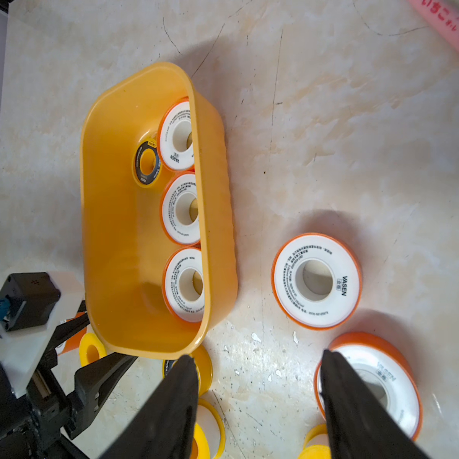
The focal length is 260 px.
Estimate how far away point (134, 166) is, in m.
0.319
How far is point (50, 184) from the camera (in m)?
0.439
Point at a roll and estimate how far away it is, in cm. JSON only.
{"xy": [315, 273], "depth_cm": 22.8}
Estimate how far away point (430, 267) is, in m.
0.190
